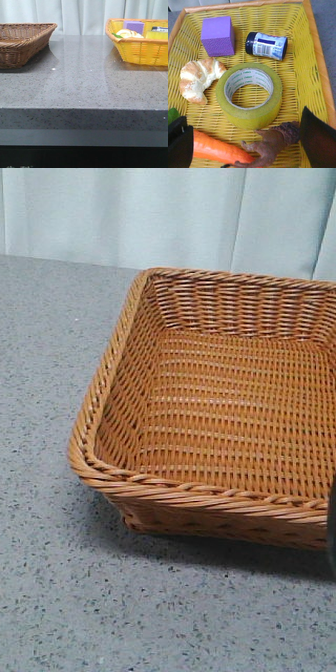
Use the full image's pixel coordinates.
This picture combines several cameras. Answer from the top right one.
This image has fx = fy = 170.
The approach-axis offset between the TCP and the yellow basket at 312,52 is nineteen centimetres.
For the tool tip to get to the brown toy at 274,143, move it four centimetres right, ten centimetres down and ten centimetres forward.
Getting the fingertips onto the blue label at 267,45 requires moving four centimetres right, two centimetres up and twenty-four centimetres forward.
Relative to where the jaws point in the wrist view, the yellow basket at 312,52 is one centimetre up.
Moving straight along its axis, the tool tip reaches the level of the croissant at 198,84 after twenty centimetres.
